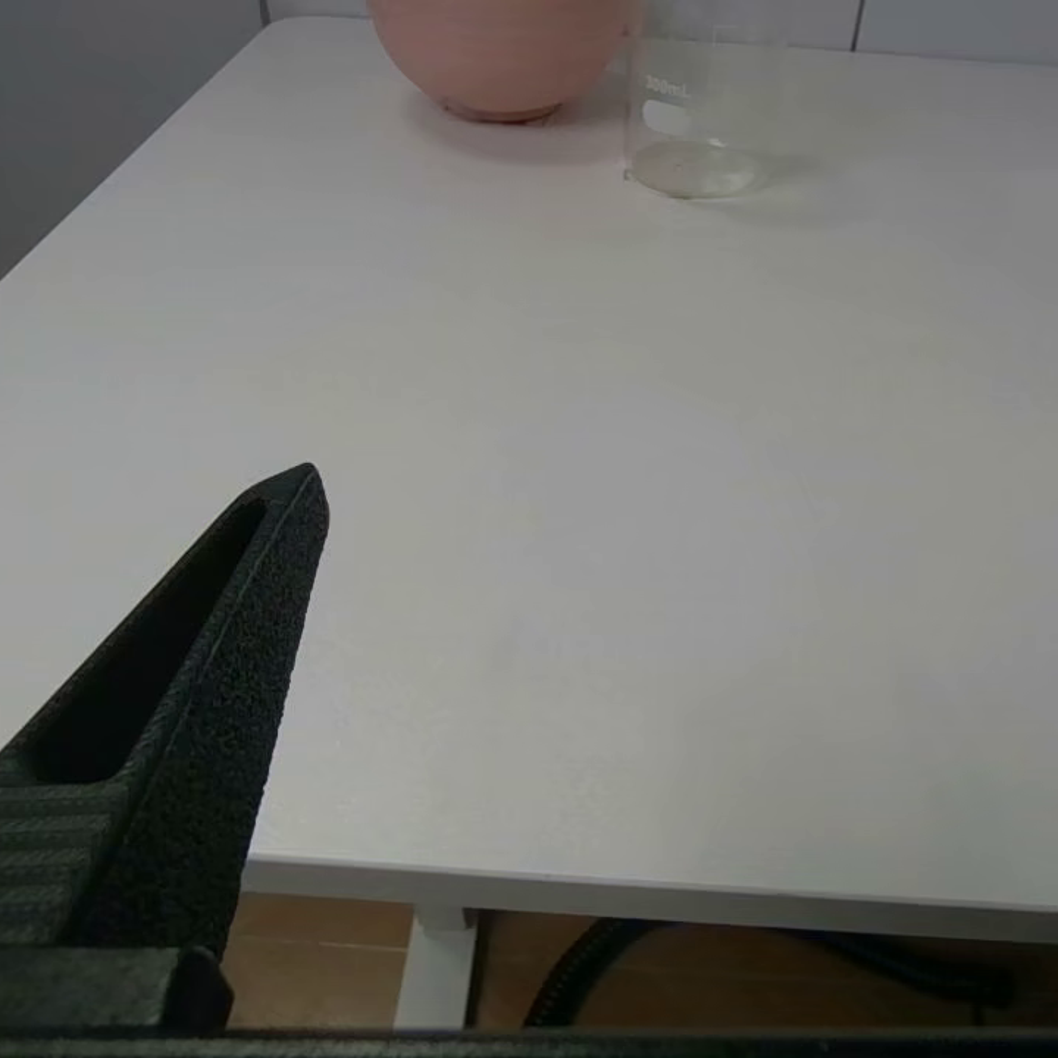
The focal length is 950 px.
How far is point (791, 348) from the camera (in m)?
0.375
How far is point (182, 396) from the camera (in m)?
0.336
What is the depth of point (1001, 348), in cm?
38.2
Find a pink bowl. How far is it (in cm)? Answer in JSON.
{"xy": [501, 56], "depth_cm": 47.5}
